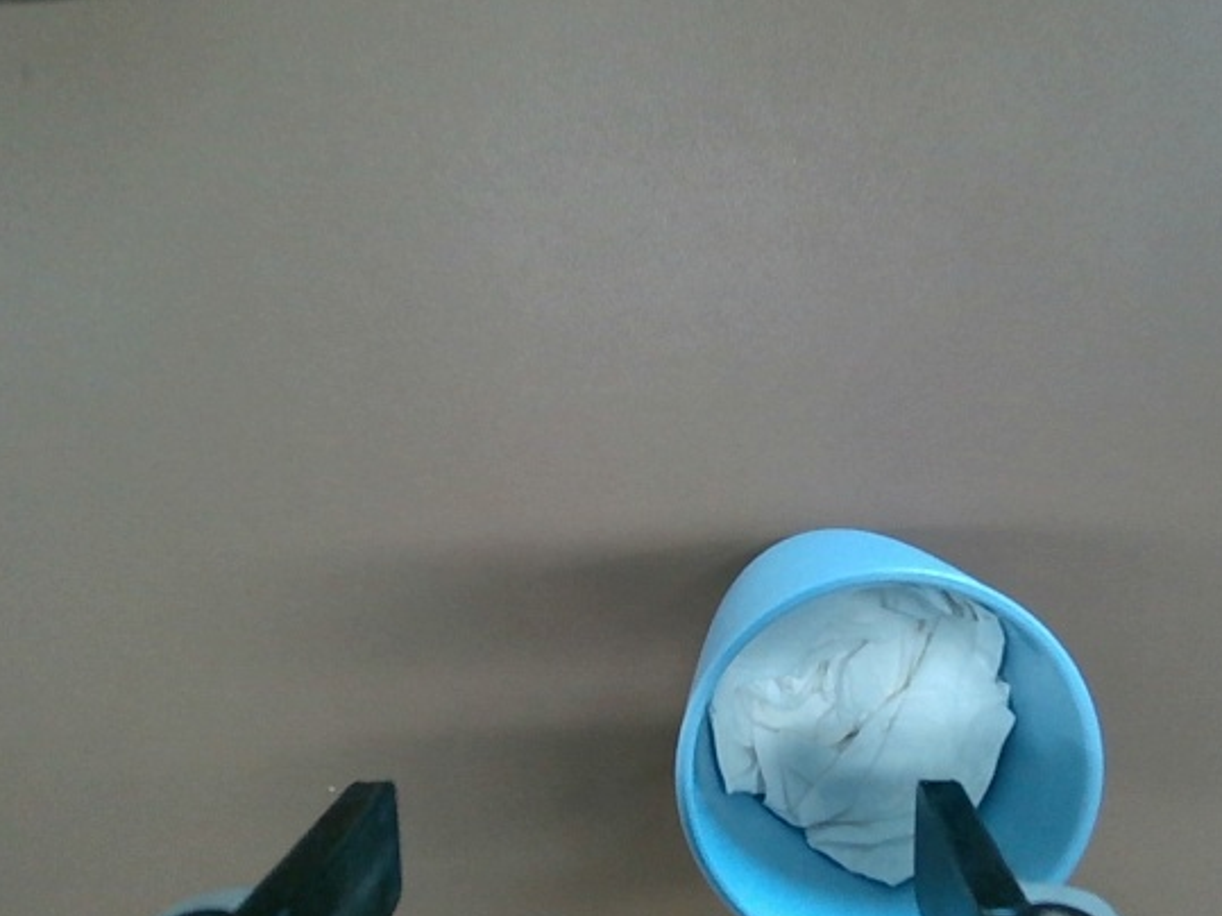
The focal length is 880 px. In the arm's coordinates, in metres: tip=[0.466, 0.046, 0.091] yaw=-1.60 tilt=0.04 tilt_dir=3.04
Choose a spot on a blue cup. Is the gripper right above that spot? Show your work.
Blue cup: at (826, 912)
Going straight down, the gripper lands at: (681, 631)
Offset right in the picture ≈ 0.032 m
Offset up in the picture ≈ -0.030 m
Picture right, in the arm's axes = (cos(yaw), sin(yaw)) = (cos(-1.60), sin(-1.60)) = (-0.029, -1.000)
Picture up, in the arm's axes = (-sin(yaw), cos(yaw)) = (1.000, -0.029)
Move = offset right × picture right + offset up × picture up = 0.032 × (-0.029, -1.000) + (-0.030) × (1.000, -0.029) = (-0.031, -0.031) m
Target = tip + move = (0.466, 0.046) + (-0.031, -0.031) = (0.435, 0.015) m
Length of the move = √((-0.031)² + (-0.031)²) = 0.044 m
Lined up (within 0.02 m)? 0.044 ≥ 0.02, so no
